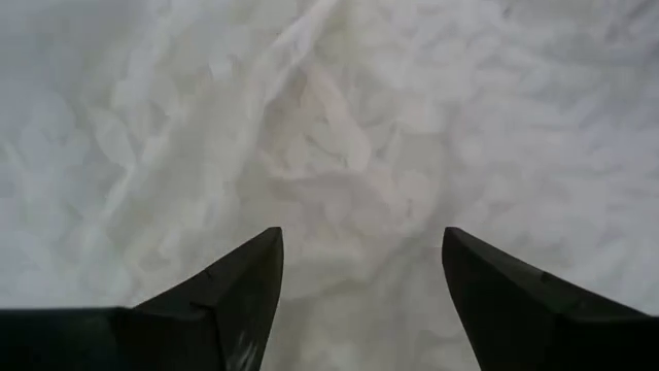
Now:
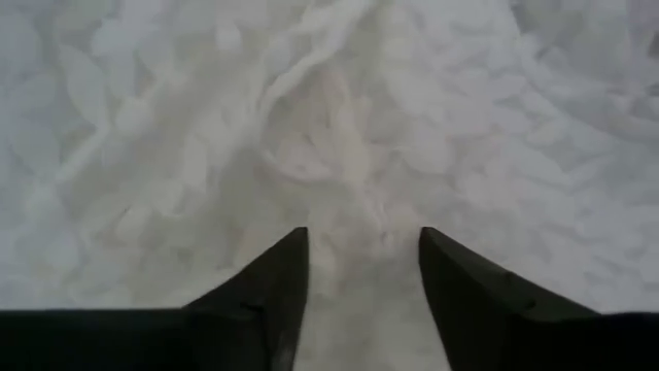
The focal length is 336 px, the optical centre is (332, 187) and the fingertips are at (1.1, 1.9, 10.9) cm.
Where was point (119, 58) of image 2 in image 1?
[135, 107]
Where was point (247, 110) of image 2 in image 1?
[248, 126]
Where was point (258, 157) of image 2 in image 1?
[267, 164]
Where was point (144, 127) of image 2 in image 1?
[165, 159]
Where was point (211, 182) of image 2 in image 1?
[229, 194]
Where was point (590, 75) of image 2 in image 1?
[559, 18]
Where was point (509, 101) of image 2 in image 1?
[488, 61]
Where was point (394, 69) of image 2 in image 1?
[372, 56]
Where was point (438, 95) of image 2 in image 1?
[418, 69]
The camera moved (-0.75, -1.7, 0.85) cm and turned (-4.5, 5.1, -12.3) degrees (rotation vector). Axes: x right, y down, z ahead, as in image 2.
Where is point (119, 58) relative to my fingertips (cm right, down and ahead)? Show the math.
In image 1: (135, 107)
Lens distortion: small
With the camera's turn undone = (135, 107) rotated by (4.5, -5.1, 12.3) degrees = (113, 26)
Parallax in y = 26 - 58 = -32 px
Pixels from centre = 26 - 187 = -161 px
Depth = (focal length * move down - pixels from centre * move ahead) / parallax = (336 * (-1.7) - (-161) * 0.85) / (-32) = (-571.2 - (-136.85)) / (-32) = -434.35 / (-32) = 13.6 cm
Right of the camera = (x - centre x) * depth / focal length = (119 - 332) * 13.6 / 336 = -8.6 cm
Down from the camera = (y - centre y) * depth / focal length = (58 - 187) * 13.6 / 336 = -5.2 cm
From the fingertips = (right, down, depth) - fingertips = (-8.6, -5.2, 13.6) - (1.1, 1.9, 10.9) = (-9.7, -7.1, 2.7) cm
Between the fingers? no
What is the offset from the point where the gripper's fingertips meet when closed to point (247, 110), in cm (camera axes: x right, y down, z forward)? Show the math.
In image 1: (248, 126)
Lens distortion: small
With the camera's turn undone = (248, 126) rotated by (4.5, -5.1, 12.3) degrees = (232, 76)
Parallax in y = 76 - 110 = -34 px
Pixels from centre = 76 - 187 = -111 px
Depth = (focal length * move down - pixels from centre * move ahead) / parallax = (336 * (-1.7) - (-111) * 0.85) / (-34) = (-571.2 - (-94.35)) / (-34) = -476.85 / (-34) = 14.0 cm
Right of the camera = (x - centre x) * depth / focal length = (247 - 332) * 14.0 / 336 = -3.5 cm
Down from the camera = (y - centre y) * depth / focal length = (110 - 187) * 14.0 / 336 = -3.2 cm
From the fingertips = (right, down, depth) - fingertips = (-3.5, -3.2, 14.0) - (1.1, 1.9, 10.9) = (-4.6, -5.1, 3.1) cm
Between the fingers? no
